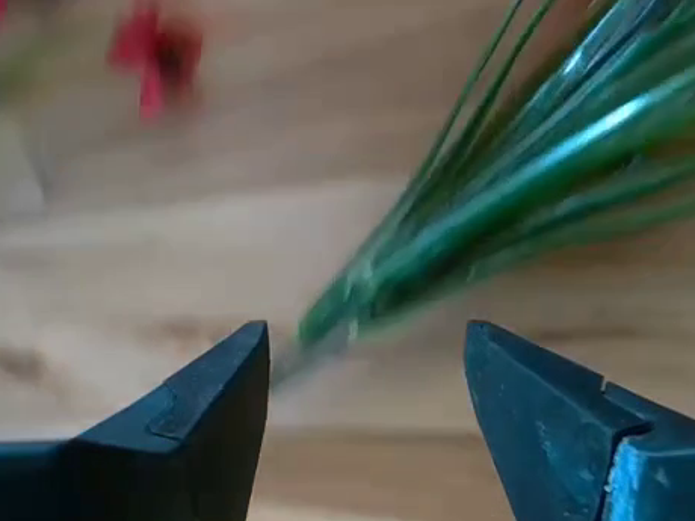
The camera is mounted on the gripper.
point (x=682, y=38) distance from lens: 10.4 cm.
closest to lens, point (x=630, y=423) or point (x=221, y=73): Point (x=630, y=423).
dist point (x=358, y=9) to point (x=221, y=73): 4.5 cm.
